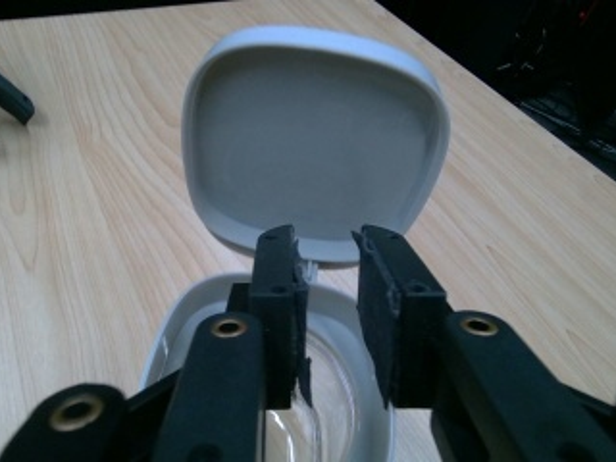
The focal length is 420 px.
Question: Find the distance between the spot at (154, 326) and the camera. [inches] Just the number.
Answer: 9.3

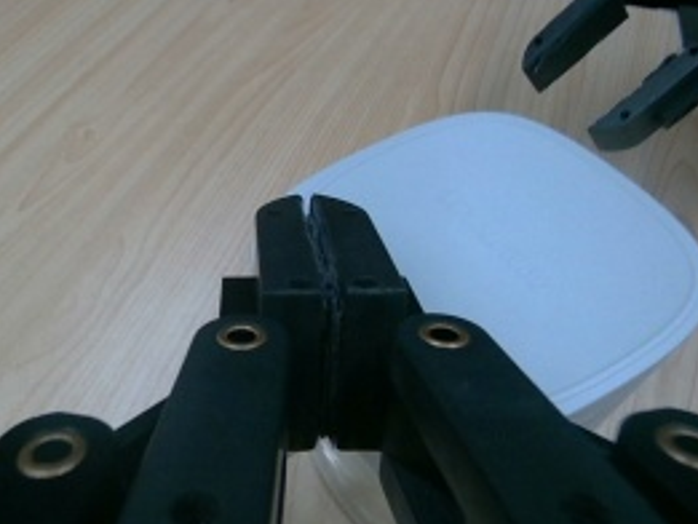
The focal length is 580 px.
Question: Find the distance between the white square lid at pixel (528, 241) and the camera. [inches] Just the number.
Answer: 4.7

